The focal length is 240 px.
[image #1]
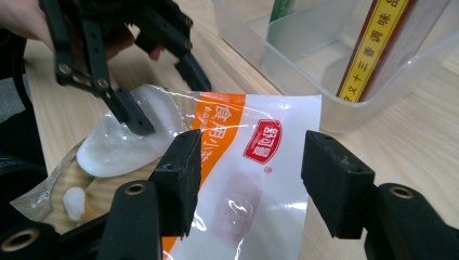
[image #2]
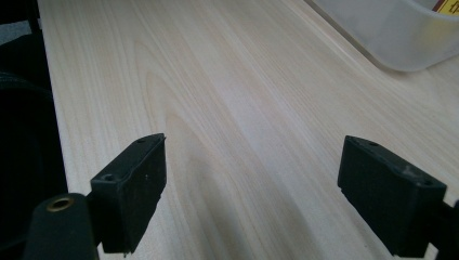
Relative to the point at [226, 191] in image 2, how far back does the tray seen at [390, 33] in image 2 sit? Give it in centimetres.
approximately 2.2 cm

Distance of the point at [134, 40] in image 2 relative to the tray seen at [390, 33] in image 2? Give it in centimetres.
approximately 19.1 cm

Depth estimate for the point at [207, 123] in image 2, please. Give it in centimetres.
approximately 15.4 cm

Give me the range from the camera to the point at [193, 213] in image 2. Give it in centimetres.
approximately 12.6 cm

